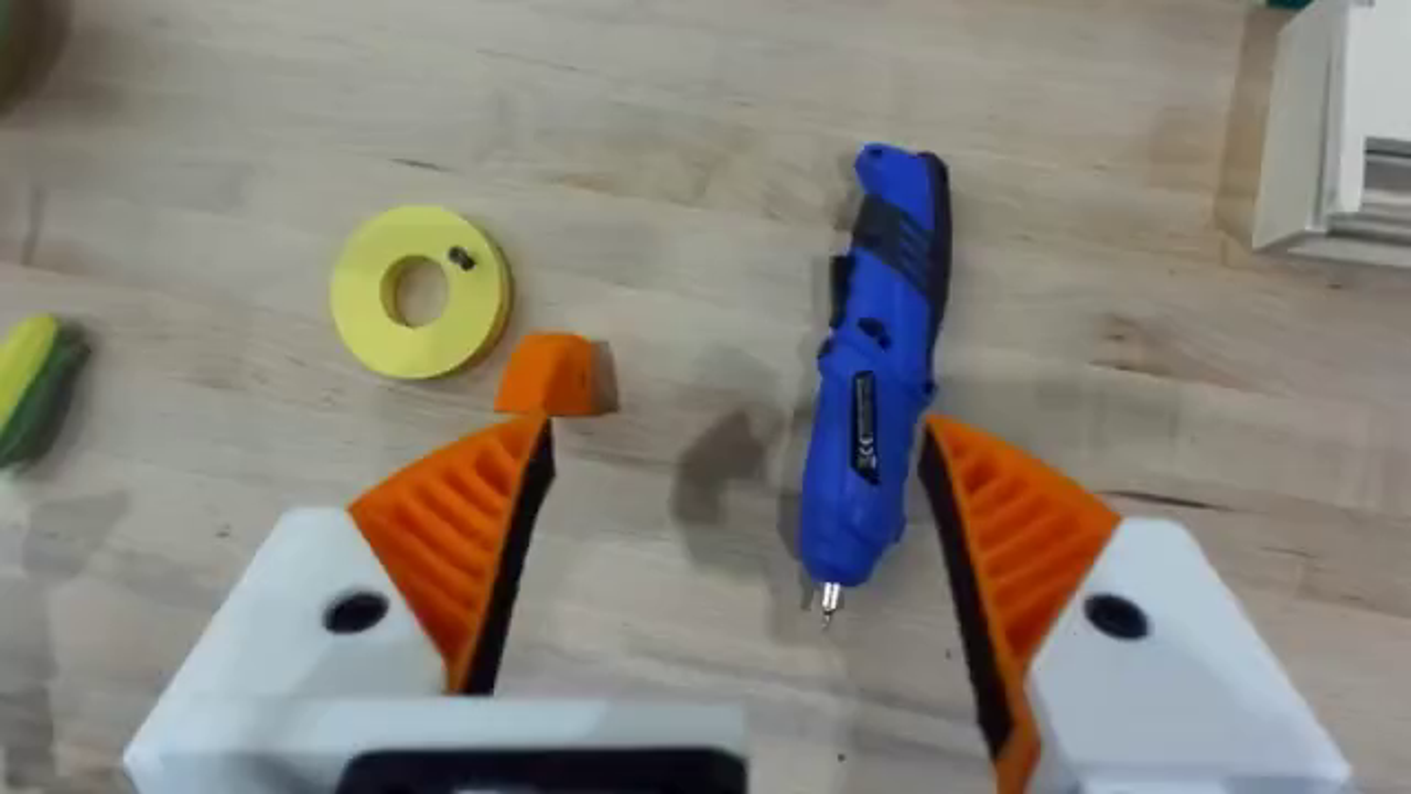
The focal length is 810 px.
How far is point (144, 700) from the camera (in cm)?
42.4
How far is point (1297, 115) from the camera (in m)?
0.36
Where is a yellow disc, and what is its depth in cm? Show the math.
Pixel: (413, 232)
Edges: (338, 331), (498, 252)
Span in the image = sqrt((498 - 338)**2 + (331 - 252)**2) = 178 px
True span ~ 9.2 cm
Depth = focal length * true span / span in the image = 810 * 9.2 / 178 = 41.9 cm
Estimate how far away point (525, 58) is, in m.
0.43
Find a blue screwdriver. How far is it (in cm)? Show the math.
Pixel: (894, 265)
Edges: (847, 585), (907, 153)
Span in the image = sqrt((907 - 847)**2 + (585 - 153)**2) = 436 px
True span ~ 19.8 cm
Depth = focal length * true span / span in the image = 810 * 19.8 / 436 = 36.8 cm
